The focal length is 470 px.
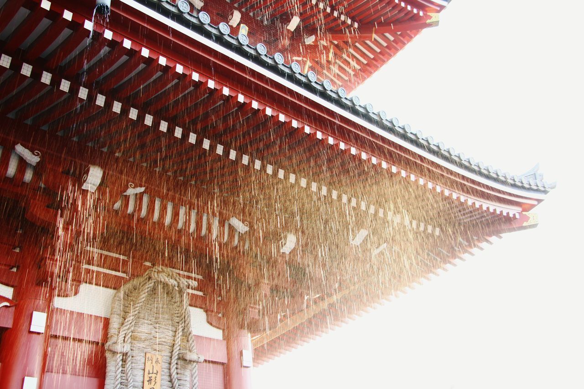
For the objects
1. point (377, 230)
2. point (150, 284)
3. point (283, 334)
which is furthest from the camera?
point (283, 334)

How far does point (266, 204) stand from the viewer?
5.76 metres

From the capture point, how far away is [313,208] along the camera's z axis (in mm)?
5902

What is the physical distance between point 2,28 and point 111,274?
117 inches

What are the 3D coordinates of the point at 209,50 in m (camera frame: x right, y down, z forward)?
(-0.72, -1.26, 4.08)

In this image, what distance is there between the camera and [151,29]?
3.74m

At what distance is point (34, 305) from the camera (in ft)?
15.3

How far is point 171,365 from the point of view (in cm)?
528

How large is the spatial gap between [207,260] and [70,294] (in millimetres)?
1653

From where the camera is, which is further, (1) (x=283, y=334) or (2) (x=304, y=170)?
(1) (x=283, y=334)

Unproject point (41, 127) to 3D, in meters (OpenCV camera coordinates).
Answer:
(-2.40, -0.64, 4.48)

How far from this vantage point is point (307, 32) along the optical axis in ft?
28.9

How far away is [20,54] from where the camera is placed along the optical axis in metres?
3.71

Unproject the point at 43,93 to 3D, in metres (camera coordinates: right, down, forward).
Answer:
(-2.19, -0.89, 4.12)

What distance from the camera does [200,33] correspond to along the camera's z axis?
3.99 metres

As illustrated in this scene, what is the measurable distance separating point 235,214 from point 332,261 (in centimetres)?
188

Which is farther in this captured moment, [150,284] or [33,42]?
[150,284]

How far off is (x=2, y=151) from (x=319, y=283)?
4618 mm

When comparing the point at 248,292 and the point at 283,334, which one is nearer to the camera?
the point at 248,292

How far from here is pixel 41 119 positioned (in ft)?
14.3

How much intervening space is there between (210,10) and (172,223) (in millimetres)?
3959

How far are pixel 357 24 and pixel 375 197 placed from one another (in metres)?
4.58

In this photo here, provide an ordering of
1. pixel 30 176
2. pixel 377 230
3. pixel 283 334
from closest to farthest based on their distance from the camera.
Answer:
pixel 30 176 < pixel 377 230 < pixel 283 334
